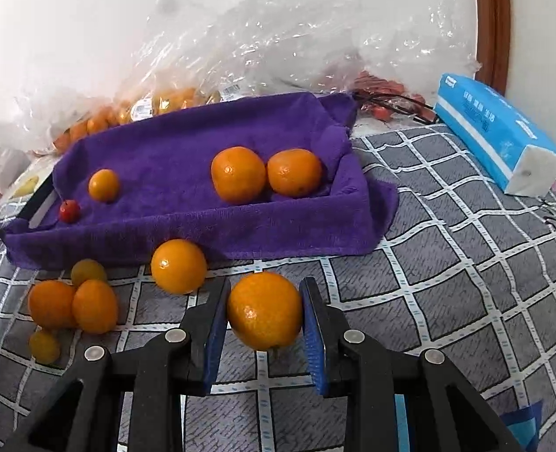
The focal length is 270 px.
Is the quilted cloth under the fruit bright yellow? No, the quilted cloth is dark grey with light stitched lines.
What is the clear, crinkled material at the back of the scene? It is clear plastic, which looks like bags holding orange fruit.
between the small orange fruit at [104, 185] and the spot at [181, 156] which is further from camera The spot at [181, 156], it's more distant.
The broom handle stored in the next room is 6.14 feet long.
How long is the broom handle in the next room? The broom handle is 6.14 feet long.
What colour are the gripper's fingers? The gripper's fingers are black.
